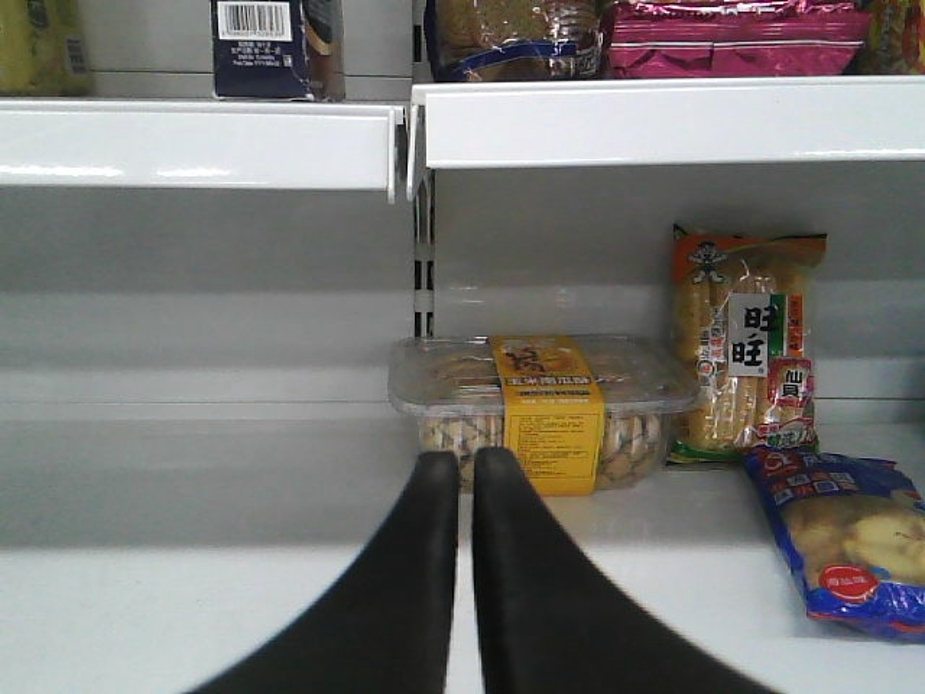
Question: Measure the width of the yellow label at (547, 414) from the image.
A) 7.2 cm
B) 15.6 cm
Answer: A) 7.2 cm

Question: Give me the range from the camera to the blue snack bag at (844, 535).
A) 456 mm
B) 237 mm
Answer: A) 456 mm

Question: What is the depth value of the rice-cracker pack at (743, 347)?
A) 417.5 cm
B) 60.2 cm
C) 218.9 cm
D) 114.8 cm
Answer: B) 60.2 cm

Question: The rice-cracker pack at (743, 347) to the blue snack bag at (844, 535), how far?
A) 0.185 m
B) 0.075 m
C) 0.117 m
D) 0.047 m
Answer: A) 0.185 m

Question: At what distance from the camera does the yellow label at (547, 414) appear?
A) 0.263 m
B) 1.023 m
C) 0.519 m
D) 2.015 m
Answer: C) 0.519 m

